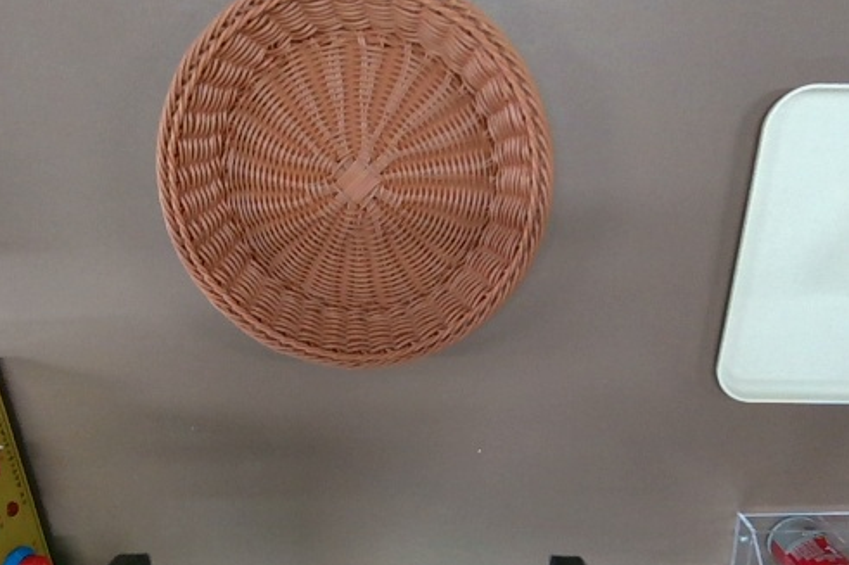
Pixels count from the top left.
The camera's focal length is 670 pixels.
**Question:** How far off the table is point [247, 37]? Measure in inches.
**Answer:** It's 1.4 inches up.

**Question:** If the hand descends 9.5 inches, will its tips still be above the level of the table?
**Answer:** Yes

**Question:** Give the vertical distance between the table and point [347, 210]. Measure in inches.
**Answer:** Its height is 0.6 inches.

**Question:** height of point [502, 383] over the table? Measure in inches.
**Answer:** It's 0.0 inches up.

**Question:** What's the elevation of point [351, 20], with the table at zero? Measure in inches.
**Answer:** It's 0.7 inches up.

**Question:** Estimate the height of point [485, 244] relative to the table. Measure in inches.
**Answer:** Its height is 0.7 inches.

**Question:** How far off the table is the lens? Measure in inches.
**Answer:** The camera is at 22.0 inches.

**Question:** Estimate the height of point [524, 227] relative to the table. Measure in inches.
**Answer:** Its height is 2.0 inches.

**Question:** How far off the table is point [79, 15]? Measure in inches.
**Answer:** It's 0.0 inches up.

